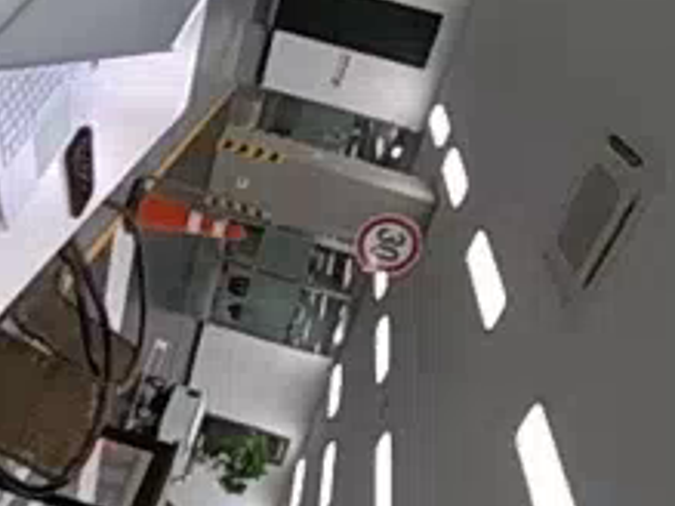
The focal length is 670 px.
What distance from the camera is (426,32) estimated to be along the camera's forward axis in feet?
23.795

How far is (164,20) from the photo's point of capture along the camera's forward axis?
63.3cm

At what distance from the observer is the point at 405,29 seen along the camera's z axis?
23.779ft

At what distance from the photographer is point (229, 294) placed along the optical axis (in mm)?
7816
